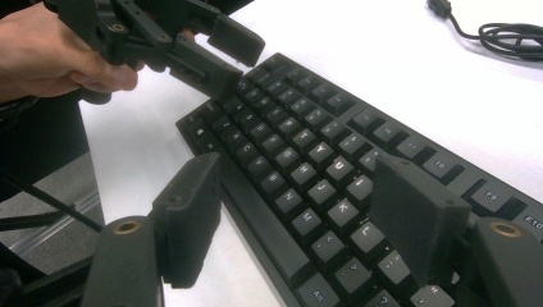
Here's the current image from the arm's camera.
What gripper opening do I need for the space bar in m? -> 0.016
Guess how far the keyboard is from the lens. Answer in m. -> 0.202
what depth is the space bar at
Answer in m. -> 0.155
